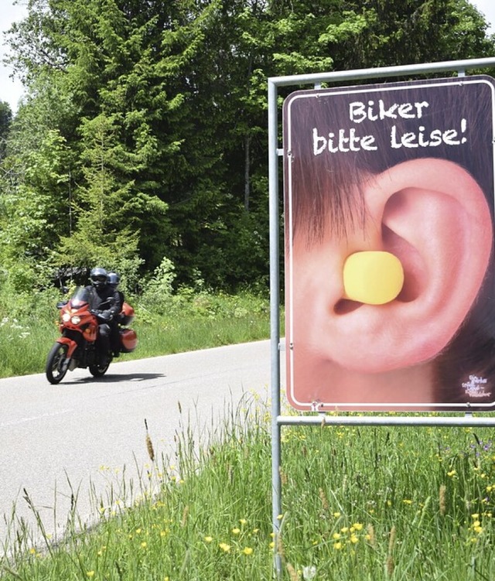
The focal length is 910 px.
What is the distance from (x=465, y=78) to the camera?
3879 millimetres

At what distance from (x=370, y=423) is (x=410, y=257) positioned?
724 mm

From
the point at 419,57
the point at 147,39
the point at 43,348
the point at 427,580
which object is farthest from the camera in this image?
the point at 419,57

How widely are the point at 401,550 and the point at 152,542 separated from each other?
3.58 feet

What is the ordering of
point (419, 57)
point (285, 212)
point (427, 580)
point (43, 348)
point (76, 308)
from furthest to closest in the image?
point (419, 57) → point (43, 348) → point (76, 308) → point (285, 212) → point (427, 580)

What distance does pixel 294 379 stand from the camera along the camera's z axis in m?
4.04

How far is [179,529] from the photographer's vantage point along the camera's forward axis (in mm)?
3814

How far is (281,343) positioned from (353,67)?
1451 inches

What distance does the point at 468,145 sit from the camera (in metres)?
3.86

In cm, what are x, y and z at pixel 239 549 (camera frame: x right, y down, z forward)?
(-3, 103, 363)

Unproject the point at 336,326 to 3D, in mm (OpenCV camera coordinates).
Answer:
(387, 157, 3963)

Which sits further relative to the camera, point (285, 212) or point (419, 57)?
point (419, 57)

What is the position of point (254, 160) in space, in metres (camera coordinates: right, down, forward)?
(0.29, -5.64, 39.72)

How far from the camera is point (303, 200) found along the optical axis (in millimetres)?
4035

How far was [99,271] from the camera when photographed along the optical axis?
1352 centimetres

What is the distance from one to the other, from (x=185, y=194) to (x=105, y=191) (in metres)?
4.31

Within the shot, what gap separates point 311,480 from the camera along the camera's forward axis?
14.7 ft

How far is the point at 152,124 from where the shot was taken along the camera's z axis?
3262 cm

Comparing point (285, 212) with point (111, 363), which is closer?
point (285, 212)

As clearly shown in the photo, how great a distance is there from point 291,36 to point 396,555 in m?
35.6

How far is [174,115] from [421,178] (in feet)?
96.8

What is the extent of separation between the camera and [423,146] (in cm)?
389
